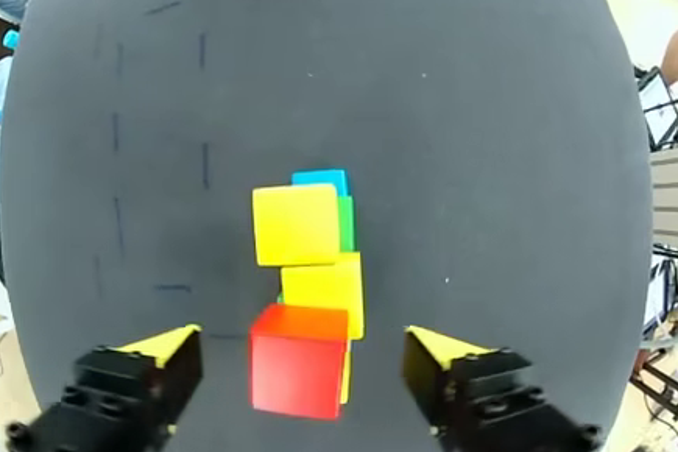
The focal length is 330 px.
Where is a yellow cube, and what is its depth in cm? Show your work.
Pixel: (296, 218)
Opposite edges: (255, 227), (339, 222)
Span in the image = √((339 - 255)² + (227 - 222)²) = 84 px
Physical span ≈ 3.2 cm
Distance = focal length · physical span / span in the image = 330 · 3.2 / 84 = 12.6 cm
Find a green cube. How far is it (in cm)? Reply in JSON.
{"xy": [349, 245], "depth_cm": 15.3}
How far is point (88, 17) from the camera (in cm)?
24.5
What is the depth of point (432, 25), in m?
0.20
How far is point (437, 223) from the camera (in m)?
0.20
